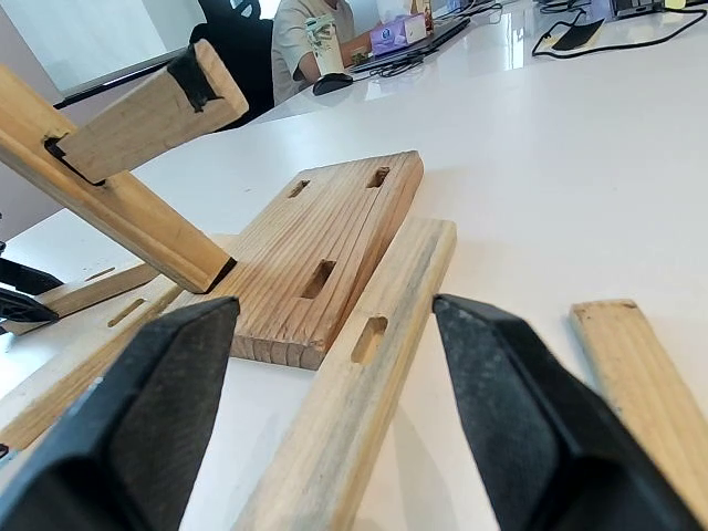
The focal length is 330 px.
What depth does the camera see the point at column 45, row 126 at? No need to be exact. Reply in plain English.
=> From the lens, the point at column 45, row 126 is about 7in away.
Report the depth value at the point at column 61, row 496. No need to be exact. Reply in plain English.
=> The point at column 61, row 496 has a depth from the camera of 2in.
Report the depth value at the point at column 358, row 224. No need to be exact. Reply in plain English.
=> The point at column 358, row 224 is at a depth of 9in.
